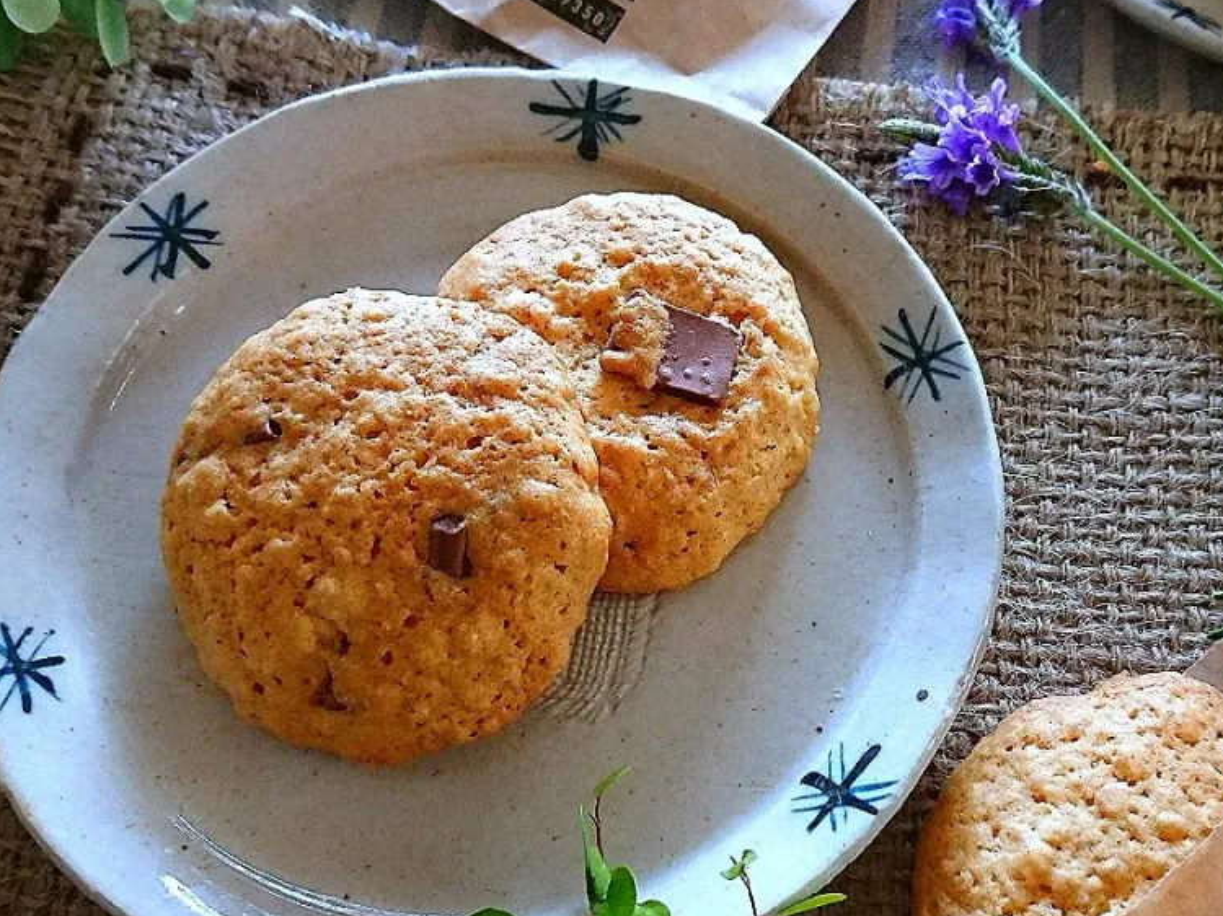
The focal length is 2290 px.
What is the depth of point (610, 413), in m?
0.37
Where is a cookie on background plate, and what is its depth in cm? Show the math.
Pixel: (384, 525)
Opposite edges: (344, 757), (426, 297)
Size in pixels = √((426 − 344)² + (757 − 297)²) = 467 px
True size ≈ 7.2 cm
Depth = focal length × true size / size in pixels = 2290 × 7.2 / 467 = 35.3 cm
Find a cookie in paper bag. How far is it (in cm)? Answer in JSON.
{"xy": [1067, 835], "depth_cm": 35.5}
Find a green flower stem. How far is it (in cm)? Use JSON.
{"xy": [1199, 248], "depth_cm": 41.6}
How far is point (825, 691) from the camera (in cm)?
37.4
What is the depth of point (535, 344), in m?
0.37
